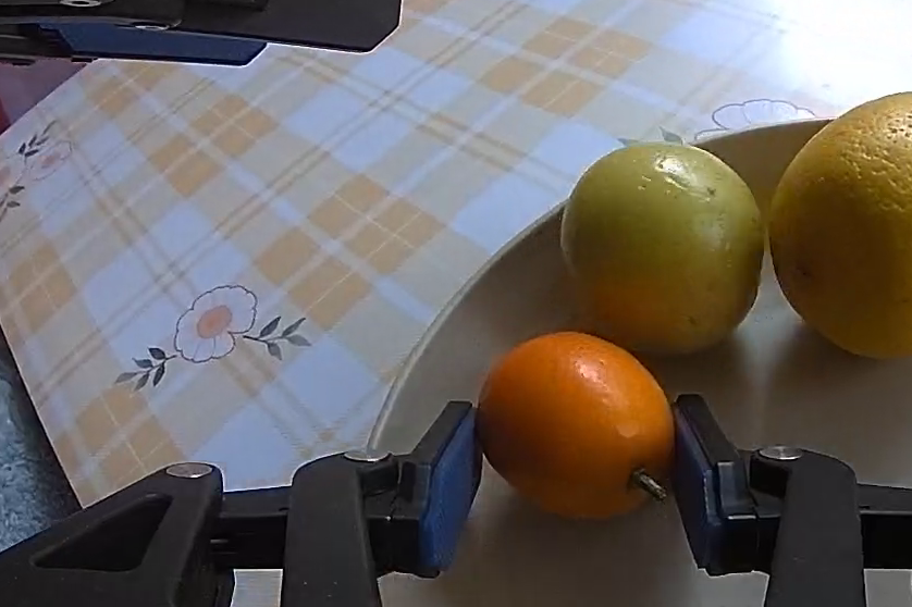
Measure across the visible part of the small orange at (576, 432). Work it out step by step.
True size ≈ 3.1 cm
Endpoints: (576, 332), (576, 519)
Size in the image = 519 − 332 = 187 px
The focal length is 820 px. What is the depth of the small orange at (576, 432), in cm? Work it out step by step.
Depth = focal length × true size ÷ size in the image = 820 × 3.1 ÷ 187 = 13.6 cm
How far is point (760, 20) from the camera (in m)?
0.29
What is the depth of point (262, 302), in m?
0.24
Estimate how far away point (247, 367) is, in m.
0.22
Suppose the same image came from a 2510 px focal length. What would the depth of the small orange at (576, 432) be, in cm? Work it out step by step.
Depth = focal length × true size ÷ size in the image = 2510 × 3.1 ÷ 187 = 41.6 cm
